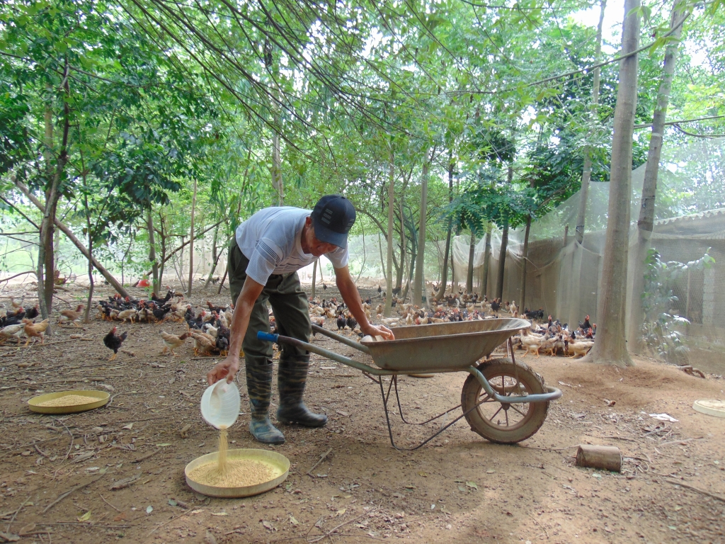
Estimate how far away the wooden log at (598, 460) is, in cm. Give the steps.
Endpoints: (577, 452), (621, 460)
True size ≈ 26.5 cm
Size in pixels = √((621 − 577)² + (460 − 452)²) = 45 px
Focal length ≈ 450 px
Distance from the camera = focal length × true size / size in pixels = 450 × 26.5 / 45 = 265.0 cm
